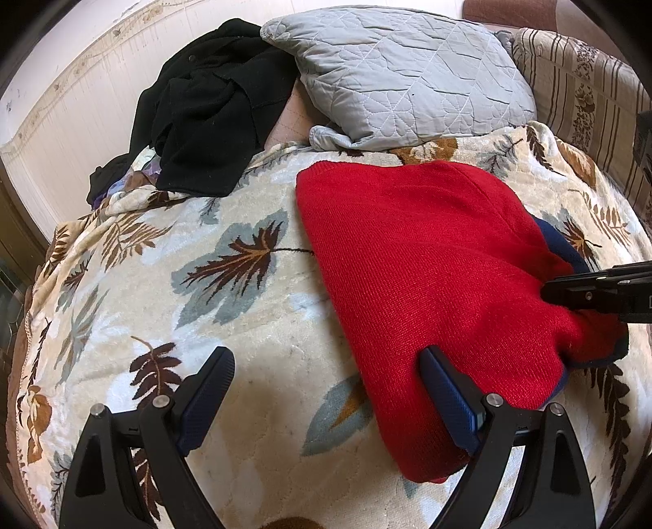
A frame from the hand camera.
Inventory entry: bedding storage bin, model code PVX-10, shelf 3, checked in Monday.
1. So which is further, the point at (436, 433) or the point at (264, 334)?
I'd go with the point at (264, 334).
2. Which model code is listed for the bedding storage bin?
PVX-10
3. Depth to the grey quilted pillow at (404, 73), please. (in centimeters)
Looks like 28.7 centimetres.
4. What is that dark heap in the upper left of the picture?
It is a crumpled piece of black fabric, possibly clothing.
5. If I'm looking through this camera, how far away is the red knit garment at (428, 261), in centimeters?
It's 13.2 centimetres away.
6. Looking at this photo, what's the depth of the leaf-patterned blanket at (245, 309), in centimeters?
About 20.1 centimetres.
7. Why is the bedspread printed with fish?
The bedspread is actually printed with leaves, not fish.
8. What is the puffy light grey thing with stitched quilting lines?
A pillow
